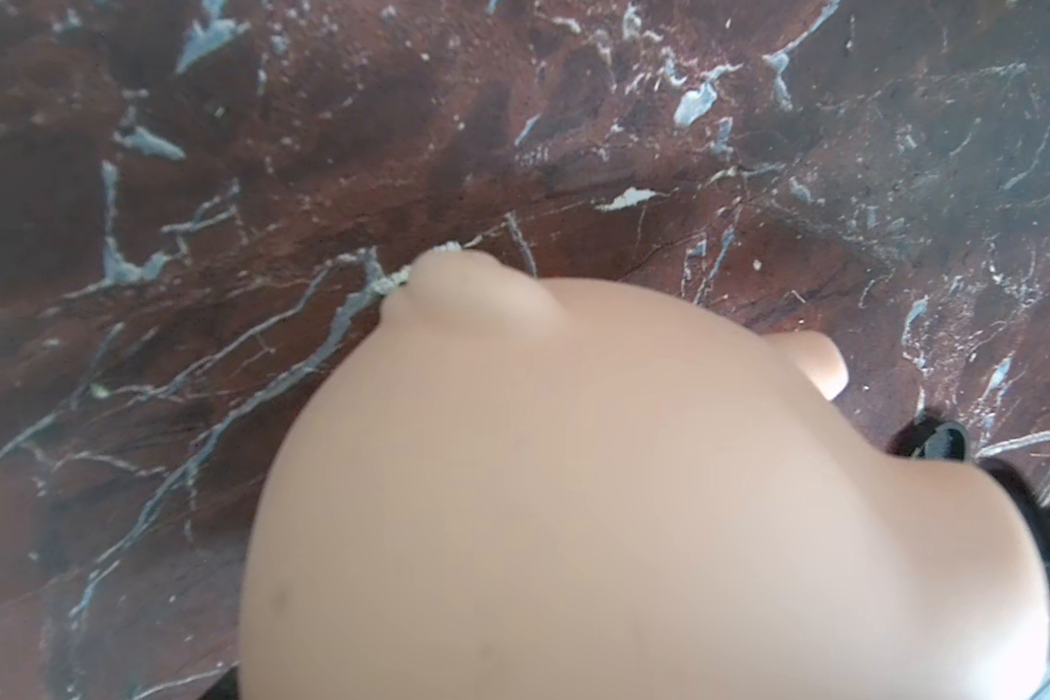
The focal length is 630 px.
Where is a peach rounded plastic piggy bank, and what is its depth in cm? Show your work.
Location: (800, 587)
Edges: (247, 573), (1043, 573)
Apparent size = 1043 - 247 = 796 px
Actual size: about 9.5 cm
Depth = focal length * actual size / apparent size = 630 * 9.5 / 796 = 7.5 cm
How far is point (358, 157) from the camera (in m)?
0.13
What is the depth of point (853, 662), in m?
0.07
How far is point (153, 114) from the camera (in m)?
0.11
